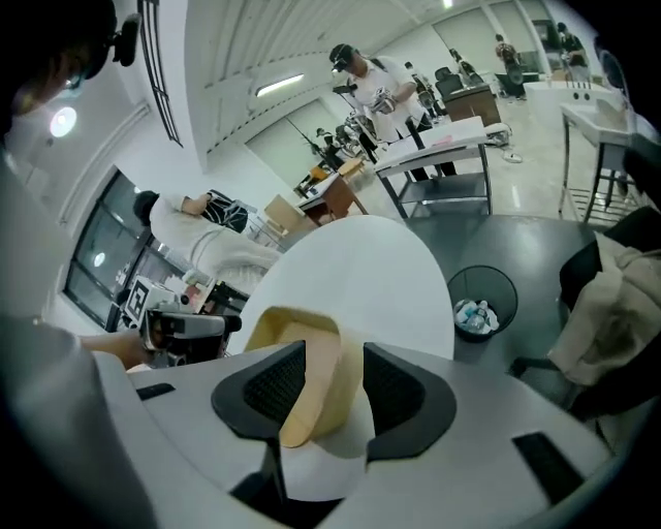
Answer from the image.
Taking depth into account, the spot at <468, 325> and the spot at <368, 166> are 13.2 feet apart.
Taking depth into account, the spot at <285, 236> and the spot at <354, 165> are 7.4 feet apart.
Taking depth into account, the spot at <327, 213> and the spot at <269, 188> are 8.4 feet apart.
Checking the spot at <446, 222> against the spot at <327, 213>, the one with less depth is the spot at <446, 222>.
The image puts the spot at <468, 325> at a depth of 1.6 feet.
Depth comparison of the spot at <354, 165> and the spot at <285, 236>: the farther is the spot at <285, 236>.
